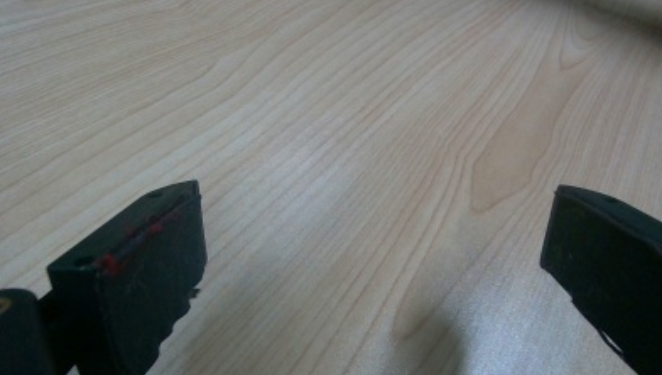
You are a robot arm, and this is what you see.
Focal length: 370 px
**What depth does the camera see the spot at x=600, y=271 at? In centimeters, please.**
7.3 cm

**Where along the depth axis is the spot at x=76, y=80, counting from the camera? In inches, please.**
6.0 in

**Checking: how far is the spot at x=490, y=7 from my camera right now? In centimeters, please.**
23.7 cm

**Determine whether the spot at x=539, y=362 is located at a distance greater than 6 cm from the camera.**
yes

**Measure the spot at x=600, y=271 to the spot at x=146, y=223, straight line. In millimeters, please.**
89 mm

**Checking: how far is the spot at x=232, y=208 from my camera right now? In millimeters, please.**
126 mm

